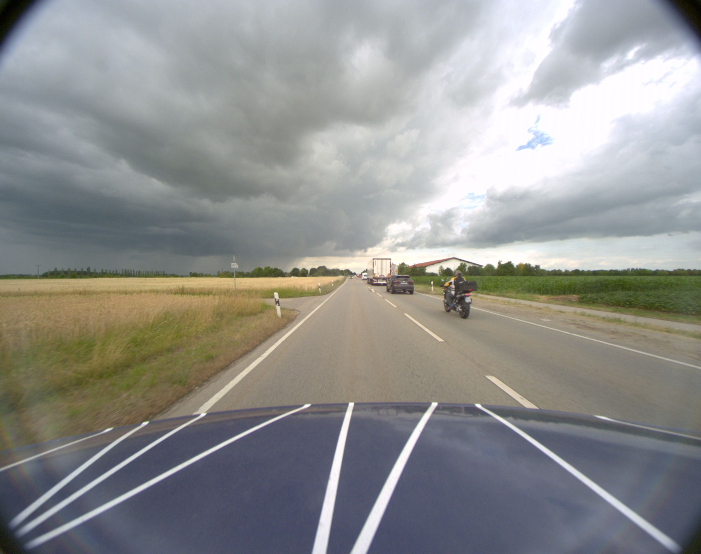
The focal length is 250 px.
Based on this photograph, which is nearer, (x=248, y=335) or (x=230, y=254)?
(x=248, y=335)

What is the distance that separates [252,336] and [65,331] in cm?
481

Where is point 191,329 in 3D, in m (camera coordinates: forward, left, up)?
(6.85, 4.46, -1.39)

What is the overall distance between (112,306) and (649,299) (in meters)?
24.7

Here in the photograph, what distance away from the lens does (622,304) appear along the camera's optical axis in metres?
12.4

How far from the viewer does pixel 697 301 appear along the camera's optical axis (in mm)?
10906

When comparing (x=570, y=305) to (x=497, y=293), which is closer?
(x=570, y=305)

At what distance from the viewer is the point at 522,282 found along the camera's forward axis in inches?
932

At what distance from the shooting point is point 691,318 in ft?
32.2

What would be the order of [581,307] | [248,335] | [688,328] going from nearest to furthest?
1. [248,335]
2. [688,328]
3. [581,307]

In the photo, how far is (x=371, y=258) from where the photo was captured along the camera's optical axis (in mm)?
34536

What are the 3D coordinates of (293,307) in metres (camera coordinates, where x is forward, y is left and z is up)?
(13.63, 3.22, -1.52)

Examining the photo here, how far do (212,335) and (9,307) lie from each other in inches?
462

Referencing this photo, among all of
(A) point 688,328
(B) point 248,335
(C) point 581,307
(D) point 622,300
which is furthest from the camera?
(C) point 581,307

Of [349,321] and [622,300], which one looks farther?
[622,300]

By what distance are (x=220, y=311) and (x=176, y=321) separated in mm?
1369

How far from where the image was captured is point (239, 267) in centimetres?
1886

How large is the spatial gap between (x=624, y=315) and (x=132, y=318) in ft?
64.2

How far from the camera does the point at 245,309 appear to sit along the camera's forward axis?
379 inches

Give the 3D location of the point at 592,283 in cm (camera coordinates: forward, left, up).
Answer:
(2003, -1956, -32)

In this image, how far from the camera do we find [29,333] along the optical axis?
18.9 ft

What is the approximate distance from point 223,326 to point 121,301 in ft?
26.5

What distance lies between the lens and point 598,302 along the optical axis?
13.6 m
